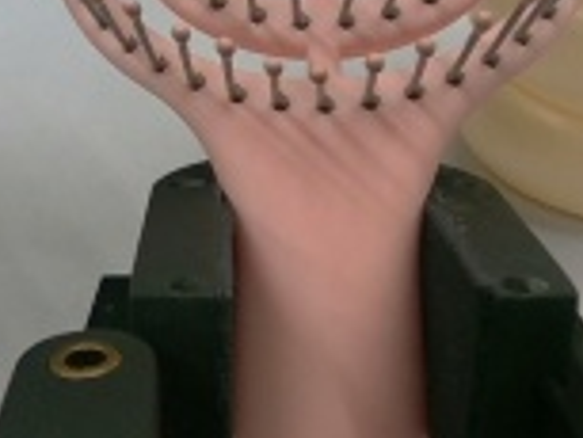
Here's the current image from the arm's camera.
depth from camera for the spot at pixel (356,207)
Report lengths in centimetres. 9.5
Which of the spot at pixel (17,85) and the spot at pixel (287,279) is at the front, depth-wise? spot at pixel (287,279)
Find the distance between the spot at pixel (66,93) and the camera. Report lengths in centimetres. 29.6
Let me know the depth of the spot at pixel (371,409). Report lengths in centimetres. 9.3
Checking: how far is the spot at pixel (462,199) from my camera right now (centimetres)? 10.0
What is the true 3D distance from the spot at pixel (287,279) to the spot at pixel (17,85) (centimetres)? 23.5
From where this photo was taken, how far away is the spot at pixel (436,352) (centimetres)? 9.3
